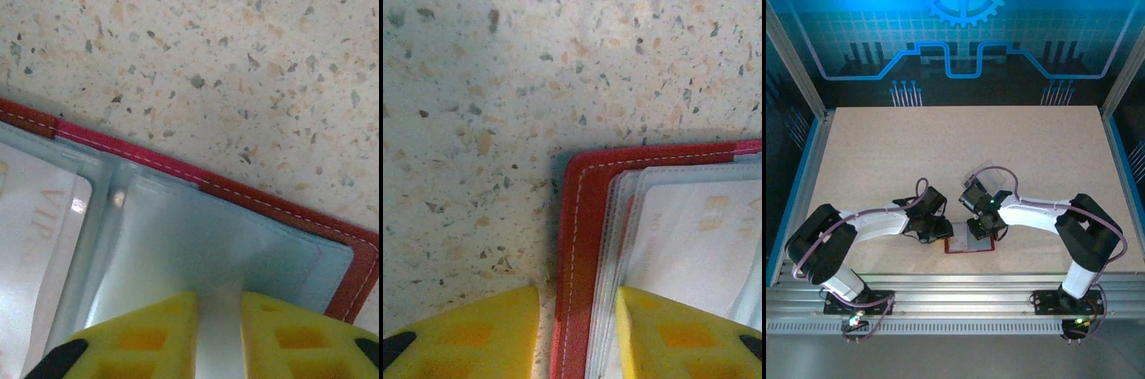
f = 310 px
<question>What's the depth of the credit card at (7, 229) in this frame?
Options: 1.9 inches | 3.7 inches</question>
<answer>3.7 inches</answer>
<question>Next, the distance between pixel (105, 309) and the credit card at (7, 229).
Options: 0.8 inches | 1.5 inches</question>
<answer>1.5 inches</answer>
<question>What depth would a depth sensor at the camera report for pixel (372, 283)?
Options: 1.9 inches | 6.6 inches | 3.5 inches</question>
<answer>3.5 inches</answer>
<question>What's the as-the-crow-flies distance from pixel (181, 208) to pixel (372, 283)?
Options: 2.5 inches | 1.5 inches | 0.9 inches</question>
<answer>2.5 inches</answer>
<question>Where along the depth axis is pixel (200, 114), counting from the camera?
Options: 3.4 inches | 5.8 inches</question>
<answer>3.4 inches</answer>
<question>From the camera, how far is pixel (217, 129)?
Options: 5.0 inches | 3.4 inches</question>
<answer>3.4 inches</answer>
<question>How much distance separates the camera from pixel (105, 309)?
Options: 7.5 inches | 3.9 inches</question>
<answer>3.9 inches</answer>
